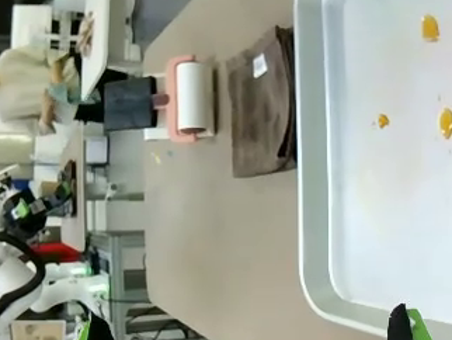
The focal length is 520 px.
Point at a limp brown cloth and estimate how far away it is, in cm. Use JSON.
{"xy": [260, 73], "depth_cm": 61.9}
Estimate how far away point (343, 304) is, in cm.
46.0
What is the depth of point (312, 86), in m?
0.505
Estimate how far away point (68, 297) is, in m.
2.297
